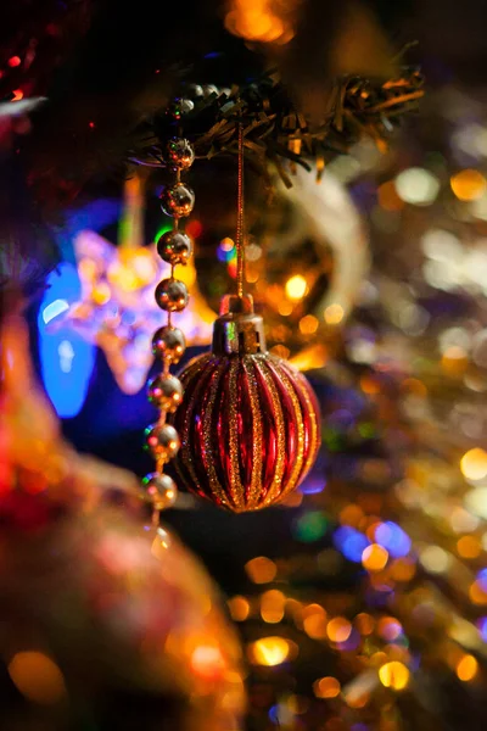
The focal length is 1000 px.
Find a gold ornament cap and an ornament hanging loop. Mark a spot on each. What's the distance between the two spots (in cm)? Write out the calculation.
Gold ornament cap: pixel (238, 328), depth ≈ 24.7 cm
Ornament hanging loop: pixel (240, 217), depth ≈ 24.6 cm
Difference in the image plane ≈ 2.7 cm
Depth difference = 24.7 − 24.6 = 0.1 cm
Straight-line distance = √(difference in the image plane² + depth difference²) = √(2.7² + 0.1²) = 2.7 cm
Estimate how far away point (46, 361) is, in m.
0.35
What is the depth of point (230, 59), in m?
0.21
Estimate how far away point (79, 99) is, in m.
0.18
